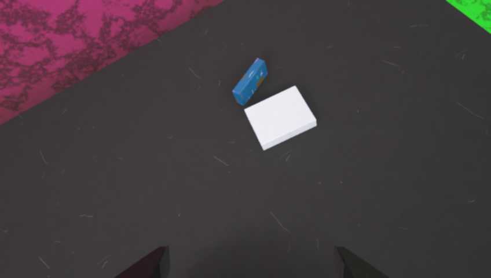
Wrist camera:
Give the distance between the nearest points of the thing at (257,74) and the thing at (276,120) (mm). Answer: 16
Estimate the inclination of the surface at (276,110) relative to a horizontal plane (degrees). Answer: 0
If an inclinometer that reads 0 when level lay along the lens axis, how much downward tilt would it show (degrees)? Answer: 62
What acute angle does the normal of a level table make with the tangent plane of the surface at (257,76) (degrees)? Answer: 0
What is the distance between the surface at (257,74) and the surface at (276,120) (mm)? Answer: 76
